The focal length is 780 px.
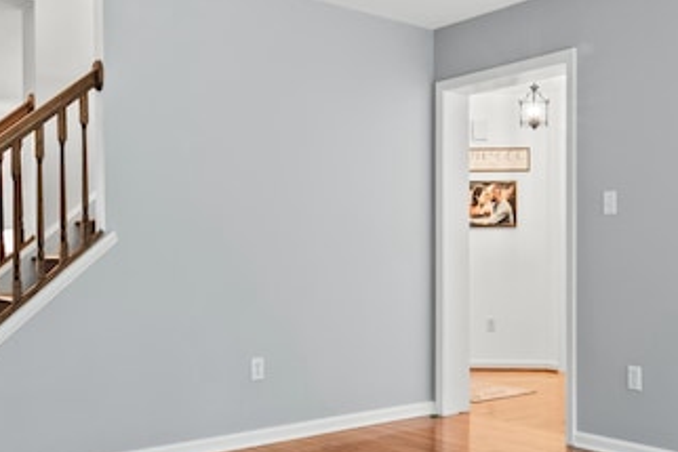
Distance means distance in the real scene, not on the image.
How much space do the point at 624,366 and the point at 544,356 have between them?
10.8 ft

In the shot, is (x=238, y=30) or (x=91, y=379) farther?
(x=238, y=30)

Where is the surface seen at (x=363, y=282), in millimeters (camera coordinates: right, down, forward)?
(141, 364, 4964)

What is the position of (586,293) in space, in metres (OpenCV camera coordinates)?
(1.34, 0.39, 4.54)

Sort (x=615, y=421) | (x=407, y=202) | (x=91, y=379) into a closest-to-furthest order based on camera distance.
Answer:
(x=91, y=379) < (x=615, y=421) < (x=407, y=202)

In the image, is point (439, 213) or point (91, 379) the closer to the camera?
point (91, 379)

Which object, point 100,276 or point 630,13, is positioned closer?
point 100,276

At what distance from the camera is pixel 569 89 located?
469 centimetres

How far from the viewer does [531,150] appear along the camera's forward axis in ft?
25.8

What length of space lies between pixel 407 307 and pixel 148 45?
2.37 metres

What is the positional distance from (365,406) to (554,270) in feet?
11.3

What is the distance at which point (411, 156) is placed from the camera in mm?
5318

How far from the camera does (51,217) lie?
15.2 ft

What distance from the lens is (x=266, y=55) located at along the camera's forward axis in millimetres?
4543

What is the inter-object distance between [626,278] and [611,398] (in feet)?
2.12

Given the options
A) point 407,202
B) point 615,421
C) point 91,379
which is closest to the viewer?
point 91,379

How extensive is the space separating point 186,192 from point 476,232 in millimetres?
4296

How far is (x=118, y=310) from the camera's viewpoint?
149 inches

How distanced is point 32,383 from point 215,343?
1.07m

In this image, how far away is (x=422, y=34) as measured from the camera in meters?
5.42

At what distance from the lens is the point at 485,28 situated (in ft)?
16.9

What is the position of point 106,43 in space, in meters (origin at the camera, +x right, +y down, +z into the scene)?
(-1.15, -0.90, 3.85)

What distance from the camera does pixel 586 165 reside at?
4.62 m
